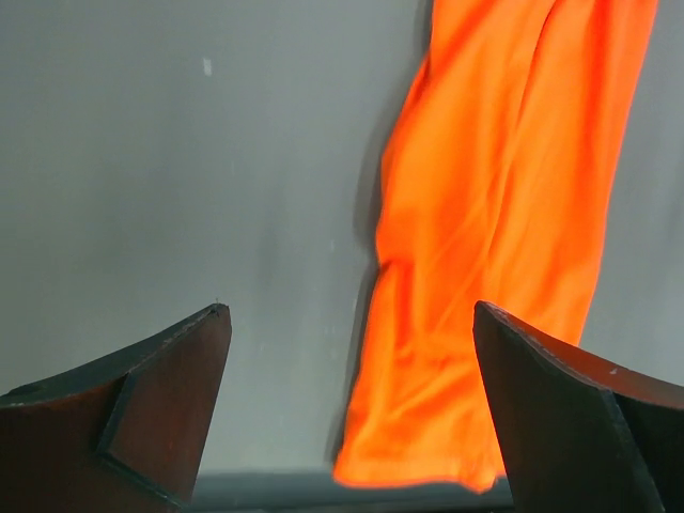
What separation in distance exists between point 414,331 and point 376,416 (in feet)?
0.187

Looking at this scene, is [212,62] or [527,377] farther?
[212,62]

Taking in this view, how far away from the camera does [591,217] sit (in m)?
0.305

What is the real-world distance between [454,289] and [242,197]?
0.452ft

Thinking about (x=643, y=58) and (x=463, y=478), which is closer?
(x=463, y=478)

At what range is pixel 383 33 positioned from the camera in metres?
0.248

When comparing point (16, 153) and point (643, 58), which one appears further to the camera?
point (643, 58)

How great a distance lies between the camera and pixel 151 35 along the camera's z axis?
0.208 meters

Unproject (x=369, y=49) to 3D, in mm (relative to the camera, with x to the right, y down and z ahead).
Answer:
(13, -123, 246)

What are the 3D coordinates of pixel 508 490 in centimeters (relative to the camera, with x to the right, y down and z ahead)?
(12.6, 18.3, 32.4)

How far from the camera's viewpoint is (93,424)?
72 mm

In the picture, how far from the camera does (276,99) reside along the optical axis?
0.760ft

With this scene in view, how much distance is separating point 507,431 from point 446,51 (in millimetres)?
219

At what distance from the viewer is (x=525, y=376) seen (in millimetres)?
103

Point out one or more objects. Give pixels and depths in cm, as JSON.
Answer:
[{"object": "shirt", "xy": [502, 214], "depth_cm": 27.9}]

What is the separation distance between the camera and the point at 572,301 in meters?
0.310

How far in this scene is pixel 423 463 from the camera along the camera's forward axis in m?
0.269

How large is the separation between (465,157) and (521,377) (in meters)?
0.177
